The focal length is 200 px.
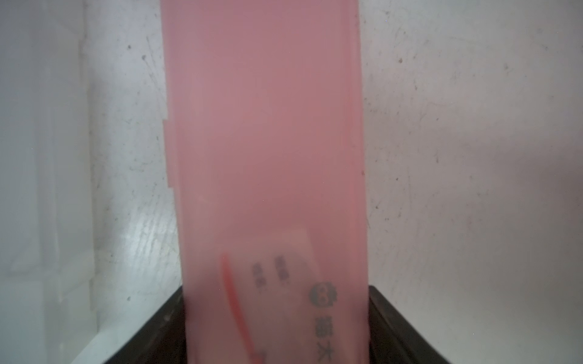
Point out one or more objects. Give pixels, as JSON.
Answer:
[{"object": "pink pencil case", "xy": [265, 126]}]

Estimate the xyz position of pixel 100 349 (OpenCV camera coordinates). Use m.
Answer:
(-0.090, 0.076, 0.099)

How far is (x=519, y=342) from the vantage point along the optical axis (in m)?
0.14

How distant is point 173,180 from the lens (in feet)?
0.33

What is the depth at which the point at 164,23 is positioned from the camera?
9.8cm

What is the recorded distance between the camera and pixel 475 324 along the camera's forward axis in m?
0.13

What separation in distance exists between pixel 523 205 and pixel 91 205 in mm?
248

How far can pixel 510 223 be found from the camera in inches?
5.14

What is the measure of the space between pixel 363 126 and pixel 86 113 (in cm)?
13.8

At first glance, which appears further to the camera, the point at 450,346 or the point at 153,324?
the point at 450,346

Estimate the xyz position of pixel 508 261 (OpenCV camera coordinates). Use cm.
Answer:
(14.5, 4.8, 13.1)

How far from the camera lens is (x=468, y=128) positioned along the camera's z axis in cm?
12.4

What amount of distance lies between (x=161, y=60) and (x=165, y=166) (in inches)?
1.90

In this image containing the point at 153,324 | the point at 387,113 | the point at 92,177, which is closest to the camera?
the point at 153,324

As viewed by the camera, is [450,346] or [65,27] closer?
[65,27]

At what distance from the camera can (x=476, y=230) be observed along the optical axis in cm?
12.8

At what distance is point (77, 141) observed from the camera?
9.5cm
